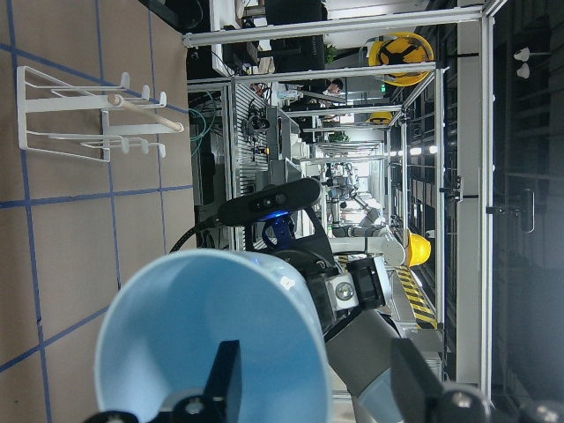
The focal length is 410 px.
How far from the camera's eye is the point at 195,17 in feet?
4.23

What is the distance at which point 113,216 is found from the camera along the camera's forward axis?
0.90 meters

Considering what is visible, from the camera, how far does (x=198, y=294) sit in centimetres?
18.7

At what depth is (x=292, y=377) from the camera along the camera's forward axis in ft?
0.59

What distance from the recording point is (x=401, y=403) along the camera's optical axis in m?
0.14

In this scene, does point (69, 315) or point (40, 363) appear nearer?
point (40, 363)

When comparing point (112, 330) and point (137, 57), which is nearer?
point (112, 330)

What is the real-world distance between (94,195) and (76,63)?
0.26 meters

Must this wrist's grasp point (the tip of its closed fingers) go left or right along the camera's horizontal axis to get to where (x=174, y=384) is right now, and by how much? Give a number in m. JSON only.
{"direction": "left", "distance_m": 0.059}

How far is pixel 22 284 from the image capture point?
25.34 inches

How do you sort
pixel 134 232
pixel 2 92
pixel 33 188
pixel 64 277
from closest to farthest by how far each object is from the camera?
pixel 2 92
pixel 33 188
pixel 64 277
pixel 134 232

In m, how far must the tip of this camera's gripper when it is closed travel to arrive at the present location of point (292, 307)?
0.04

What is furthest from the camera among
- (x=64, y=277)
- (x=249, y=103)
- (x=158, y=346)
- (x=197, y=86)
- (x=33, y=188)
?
(x=249, y=103)

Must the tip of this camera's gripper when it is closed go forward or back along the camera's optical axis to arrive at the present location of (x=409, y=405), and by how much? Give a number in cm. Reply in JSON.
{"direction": "back", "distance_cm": 2.8}

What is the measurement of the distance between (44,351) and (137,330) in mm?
661

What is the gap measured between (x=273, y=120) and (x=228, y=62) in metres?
0.55

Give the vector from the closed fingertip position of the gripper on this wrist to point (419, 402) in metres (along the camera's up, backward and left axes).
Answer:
(0.002, 0.040, -0.027)

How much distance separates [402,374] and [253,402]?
72mm

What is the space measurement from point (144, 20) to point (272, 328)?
1074 mm

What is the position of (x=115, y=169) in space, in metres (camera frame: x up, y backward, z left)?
(0.097, -0.911, 0.376)

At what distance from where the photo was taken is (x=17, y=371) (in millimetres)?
629

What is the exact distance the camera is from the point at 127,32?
97.0cm

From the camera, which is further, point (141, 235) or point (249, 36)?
point (249, 36)

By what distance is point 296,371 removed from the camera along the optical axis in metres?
0.18

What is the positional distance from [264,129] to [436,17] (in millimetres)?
1292

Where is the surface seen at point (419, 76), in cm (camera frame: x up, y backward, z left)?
(63.6, -189.6, -62.8)

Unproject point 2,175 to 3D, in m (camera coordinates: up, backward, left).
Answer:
(0.056, -0.609, 0.422)
